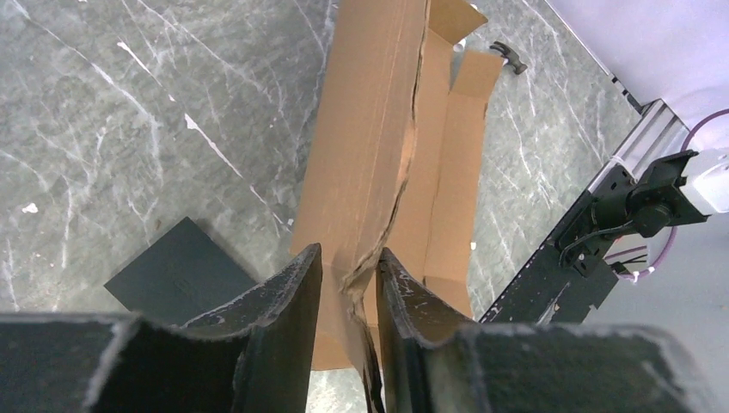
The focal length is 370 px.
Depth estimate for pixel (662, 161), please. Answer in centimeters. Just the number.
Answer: 47.0
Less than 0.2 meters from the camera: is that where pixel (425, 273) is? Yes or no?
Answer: No
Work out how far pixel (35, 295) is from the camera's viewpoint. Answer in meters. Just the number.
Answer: 0.358
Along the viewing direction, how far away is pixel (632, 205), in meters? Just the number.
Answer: 0.481
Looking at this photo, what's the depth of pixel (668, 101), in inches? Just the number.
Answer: 26.4
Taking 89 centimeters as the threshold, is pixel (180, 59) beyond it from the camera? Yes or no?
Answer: No
